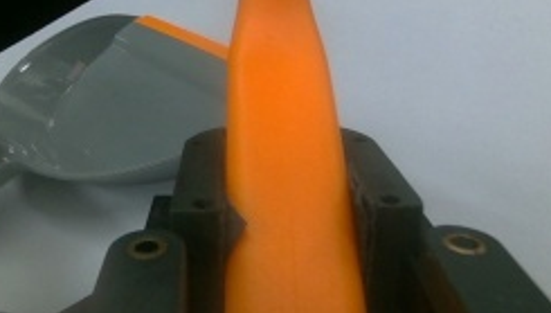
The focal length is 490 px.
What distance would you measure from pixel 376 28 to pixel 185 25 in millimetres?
139

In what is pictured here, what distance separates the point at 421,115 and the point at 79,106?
207mm

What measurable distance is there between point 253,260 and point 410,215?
0.024 meters

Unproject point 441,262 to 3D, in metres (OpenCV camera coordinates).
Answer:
(0.021, 0.014, 0.066)

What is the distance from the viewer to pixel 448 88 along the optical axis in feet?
0.877

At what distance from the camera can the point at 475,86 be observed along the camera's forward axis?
0.869 ft

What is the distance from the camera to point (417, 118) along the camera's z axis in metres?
0.256

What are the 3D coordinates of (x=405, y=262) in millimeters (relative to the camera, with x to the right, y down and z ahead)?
(20, 16, 77)

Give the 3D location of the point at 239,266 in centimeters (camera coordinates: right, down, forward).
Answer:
(-0.6, 1.7, 7.4)

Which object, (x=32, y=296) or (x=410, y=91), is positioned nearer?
(x=32, y=296)

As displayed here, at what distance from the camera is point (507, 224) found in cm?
20.7

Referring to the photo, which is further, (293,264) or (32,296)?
(32,296)

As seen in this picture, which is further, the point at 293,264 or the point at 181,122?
the point at 181,122

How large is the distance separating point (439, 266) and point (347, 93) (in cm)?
21.9

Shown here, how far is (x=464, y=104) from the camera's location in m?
0.257

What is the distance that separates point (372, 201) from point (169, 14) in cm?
33.6

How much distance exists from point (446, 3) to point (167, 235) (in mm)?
300

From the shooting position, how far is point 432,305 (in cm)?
6.6

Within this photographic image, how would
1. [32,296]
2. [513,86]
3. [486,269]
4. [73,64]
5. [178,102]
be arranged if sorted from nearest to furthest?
[486,269] → [32,296] → [513,86] → [178,102] → [73,64]

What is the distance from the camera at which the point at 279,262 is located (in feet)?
0.237

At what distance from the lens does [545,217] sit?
20.7 cm

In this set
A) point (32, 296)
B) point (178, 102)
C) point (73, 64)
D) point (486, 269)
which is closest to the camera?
point (486, 269)

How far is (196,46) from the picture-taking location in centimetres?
32.4
